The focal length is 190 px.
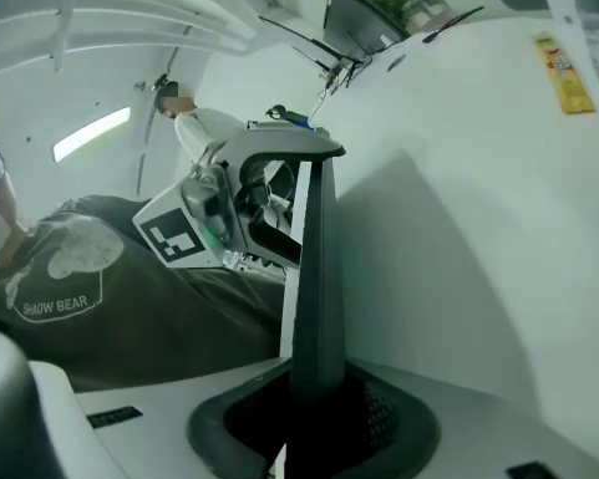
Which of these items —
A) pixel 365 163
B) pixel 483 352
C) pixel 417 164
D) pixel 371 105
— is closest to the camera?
pixel 483 352

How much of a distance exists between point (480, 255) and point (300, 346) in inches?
4.79

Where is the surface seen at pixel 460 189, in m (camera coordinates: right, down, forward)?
(0.126, -0.044, 0.118)

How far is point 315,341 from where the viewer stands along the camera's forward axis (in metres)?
0.07

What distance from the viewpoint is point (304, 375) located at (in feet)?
0.22

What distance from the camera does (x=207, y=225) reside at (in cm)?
17.9

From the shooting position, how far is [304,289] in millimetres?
94

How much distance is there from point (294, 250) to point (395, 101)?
0.32 metres

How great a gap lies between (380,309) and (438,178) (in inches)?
5.14

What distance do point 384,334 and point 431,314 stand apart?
0.04 meters

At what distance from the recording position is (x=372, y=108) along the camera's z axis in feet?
1.15

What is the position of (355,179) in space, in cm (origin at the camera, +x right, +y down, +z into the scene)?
(8.6, -9.6, 28.5)

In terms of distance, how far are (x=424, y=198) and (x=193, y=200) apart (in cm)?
20.3

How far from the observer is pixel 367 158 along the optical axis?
280 millimetres

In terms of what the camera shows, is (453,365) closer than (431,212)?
Yes

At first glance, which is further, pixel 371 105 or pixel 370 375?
pixel 371 105

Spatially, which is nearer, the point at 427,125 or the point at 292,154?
the point at 292,154

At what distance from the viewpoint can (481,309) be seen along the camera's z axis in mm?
74

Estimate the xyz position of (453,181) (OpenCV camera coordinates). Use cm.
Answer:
(12.7, -5.4, 12.6)

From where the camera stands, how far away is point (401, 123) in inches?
9.14

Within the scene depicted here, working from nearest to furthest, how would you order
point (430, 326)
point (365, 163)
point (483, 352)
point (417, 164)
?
point (483, 352) → point (430, 326) → point (417, 164) → point (365, 163)

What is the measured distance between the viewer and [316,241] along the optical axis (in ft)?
0.36

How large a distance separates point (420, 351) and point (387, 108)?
0.38m
